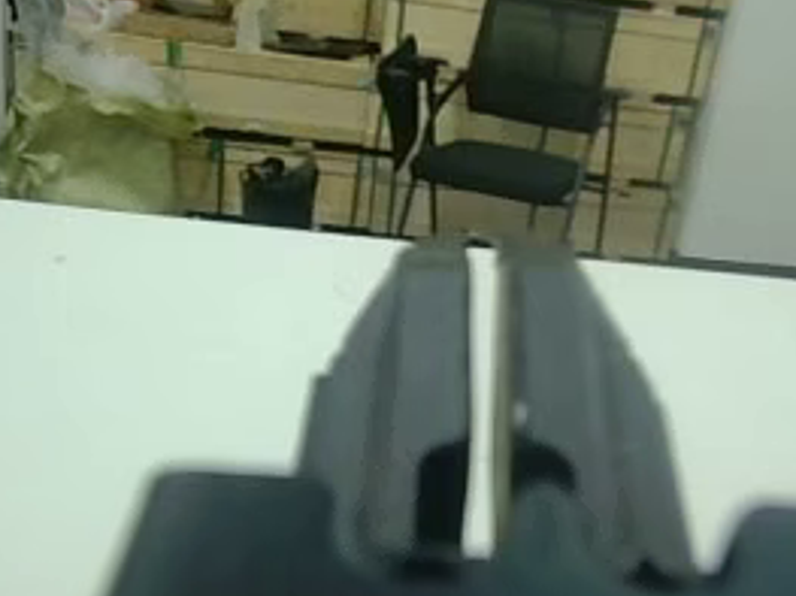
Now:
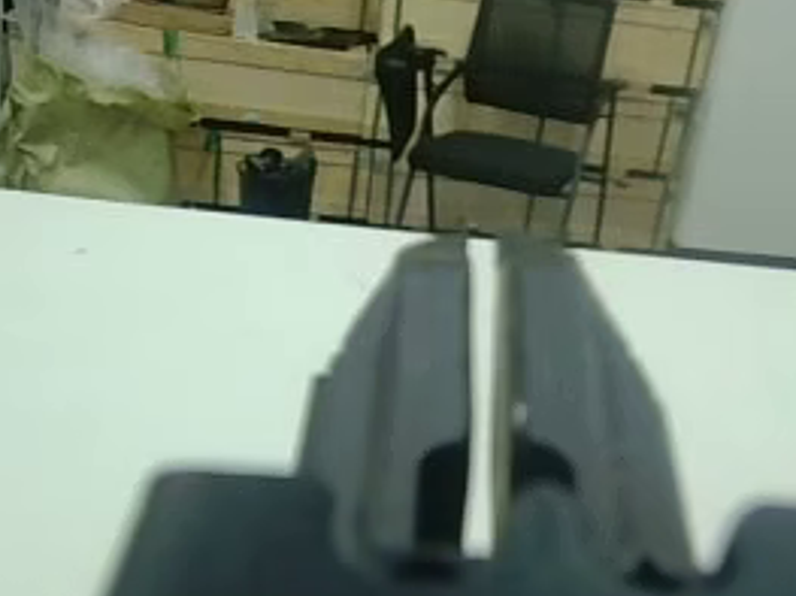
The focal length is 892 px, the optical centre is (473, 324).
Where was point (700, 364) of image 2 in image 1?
[682, 373]
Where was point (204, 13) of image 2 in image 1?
[208, 24]
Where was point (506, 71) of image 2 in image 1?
[508, 80]
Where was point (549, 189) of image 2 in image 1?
[550, 198]
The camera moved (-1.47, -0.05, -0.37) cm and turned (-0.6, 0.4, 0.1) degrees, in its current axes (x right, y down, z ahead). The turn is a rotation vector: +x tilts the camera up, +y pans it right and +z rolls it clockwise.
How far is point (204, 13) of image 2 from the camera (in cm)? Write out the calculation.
In image 1: (208, 24)
Lens distortion: small
Corrected for the turn = (208, 24) rotated by (0.6, -0.4, -0.1) degrees = (200, 13)
Disparity in x = 200 - 204 = -4 px, too small to triangulate
Depth ≈ 261.3 cm
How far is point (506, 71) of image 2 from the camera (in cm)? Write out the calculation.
In image 1: (508, 80)
Lens distortion: small
Corrected for the turn = (508, 80) rotated by (0.6, -0.4, -0.1) degrees = (501, 70)
Disparity in x = 501 - 506 = -5 px, too small to triangulate
Depth ≈ 247.1 cm
